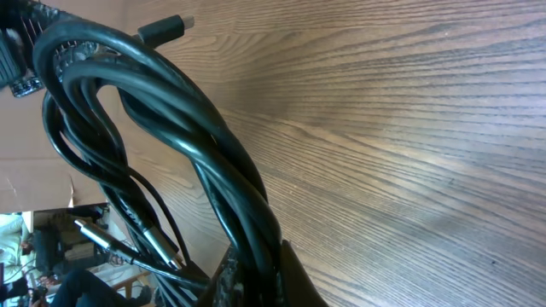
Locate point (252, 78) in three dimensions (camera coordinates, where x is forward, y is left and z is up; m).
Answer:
(0.432, 0.029, 0.114)

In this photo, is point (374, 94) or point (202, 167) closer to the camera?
point (202, 167)

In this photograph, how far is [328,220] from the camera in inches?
13.40

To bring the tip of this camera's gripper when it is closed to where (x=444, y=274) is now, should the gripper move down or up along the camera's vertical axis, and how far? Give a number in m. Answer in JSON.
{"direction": "down", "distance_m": 0.079}

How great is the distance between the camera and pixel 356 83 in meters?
0.32

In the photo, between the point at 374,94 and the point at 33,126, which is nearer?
the point at 374,94

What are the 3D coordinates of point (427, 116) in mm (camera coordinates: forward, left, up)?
(265, -151, 34)

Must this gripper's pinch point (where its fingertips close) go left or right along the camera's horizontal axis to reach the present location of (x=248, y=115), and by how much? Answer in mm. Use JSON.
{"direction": "left", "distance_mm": 34}

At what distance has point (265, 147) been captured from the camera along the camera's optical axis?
0.41 m

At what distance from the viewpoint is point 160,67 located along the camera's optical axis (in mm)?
77

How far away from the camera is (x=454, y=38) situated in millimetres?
250

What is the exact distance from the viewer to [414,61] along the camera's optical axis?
0.27 meters

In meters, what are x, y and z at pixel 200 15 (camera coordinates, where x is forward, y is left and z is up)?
(0.533, 0.136, 0.264)

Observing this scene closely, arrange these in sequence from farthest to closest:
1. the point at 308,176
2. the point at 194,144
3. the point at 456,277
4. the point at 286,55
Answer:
1. the point at 286,55
2. the point at 308,176
3. the point at 456,277
4. the point at 194,144

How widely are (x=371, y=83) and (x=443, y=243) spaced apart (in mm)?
174

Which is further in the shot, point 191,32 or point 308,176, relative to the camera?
point 191,32

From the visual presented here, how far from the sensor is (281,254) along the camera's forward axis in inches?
3.16

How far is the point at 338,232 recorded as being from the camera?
13.04 inches

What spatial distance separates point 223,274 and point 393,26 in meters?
0.30

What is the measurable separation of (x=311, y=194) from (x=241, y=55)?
25.3 cm

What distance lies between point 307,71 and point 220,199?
0.31 m

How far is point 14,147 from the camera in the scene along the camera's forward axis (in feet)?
2.35

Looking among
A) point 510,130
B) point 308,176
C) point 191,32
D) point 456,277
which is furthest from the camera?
point 191,32

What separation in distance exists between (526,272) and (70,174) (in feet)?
3.27

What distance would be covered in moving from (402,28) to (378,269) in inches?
10.04

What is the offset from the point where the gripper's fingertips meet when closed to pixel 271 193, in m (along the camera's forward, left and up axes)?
(0.310, -0.002, -0.025)

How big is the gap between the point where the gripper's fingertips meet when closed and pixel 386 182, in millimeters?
233
